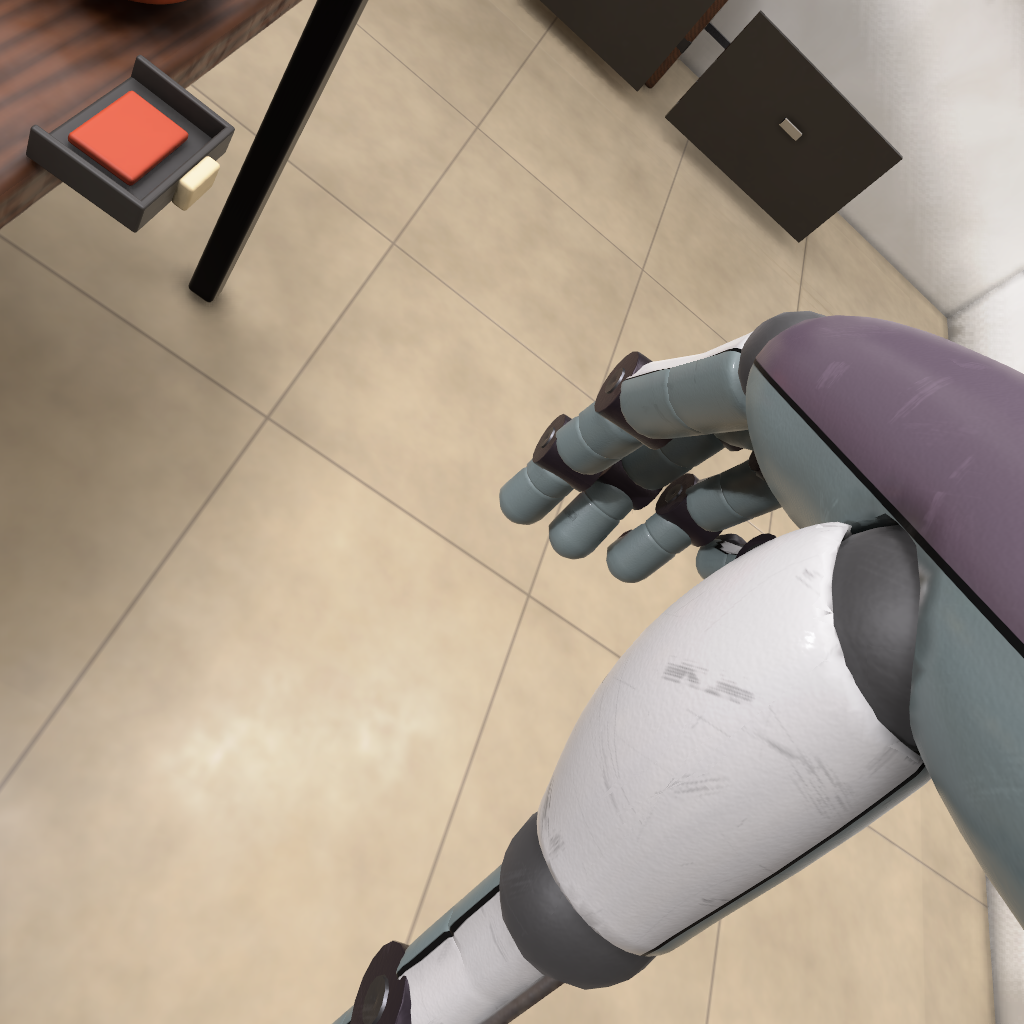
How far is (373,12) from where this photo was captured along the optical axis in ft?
7.281

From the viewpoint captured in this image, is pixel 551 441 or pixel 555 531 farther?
pixel 555 531

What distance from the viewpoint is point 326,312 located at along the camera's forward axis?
168.9 centimetres

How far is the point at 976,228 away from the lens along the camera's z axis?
336.3cm

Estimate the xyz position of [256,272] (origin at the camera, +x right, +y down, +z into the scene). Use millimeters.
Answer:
(-493, -462, 1632)

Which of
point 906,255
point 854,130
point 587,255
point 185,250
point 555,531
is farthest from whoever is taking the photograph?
point 906,255

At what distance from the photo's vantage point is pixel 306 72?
1156mm

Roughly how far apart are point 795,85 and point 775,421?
9.599 ft

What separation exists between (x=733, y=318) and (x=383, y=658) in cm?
170.7

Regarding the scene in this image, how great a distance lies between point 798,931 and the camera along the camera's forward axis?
169.8cm

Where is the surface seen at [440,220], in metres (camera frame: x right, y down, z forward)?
(-0.170, -0.694, 2.012)

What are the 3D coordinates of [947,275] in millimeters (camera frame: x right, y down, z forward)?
(1821, -989, 3533)

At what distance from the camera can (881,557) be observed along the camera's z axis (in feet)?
0.263

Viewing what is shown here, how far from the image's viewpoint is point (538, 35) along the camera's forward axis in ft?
8.775

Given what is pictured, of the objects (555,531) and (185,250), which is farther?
(185,250)

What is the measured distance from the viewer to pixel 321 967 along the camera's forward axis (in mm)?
1175

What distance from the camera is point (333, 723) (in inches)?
52.55

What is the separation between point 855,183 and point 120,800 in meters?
2.730

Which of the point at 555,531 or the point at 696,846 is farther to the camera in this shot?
the point at 555,531

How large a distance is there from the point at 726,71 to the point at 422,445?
176.4 cm

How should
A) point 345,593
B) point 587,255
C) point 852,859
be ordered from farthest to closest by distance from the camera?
point 587,255 → point 852,859 → point 345,593

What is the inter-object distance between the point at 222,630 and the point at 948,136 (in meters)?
3.200

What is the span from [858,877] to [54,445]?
1.811m
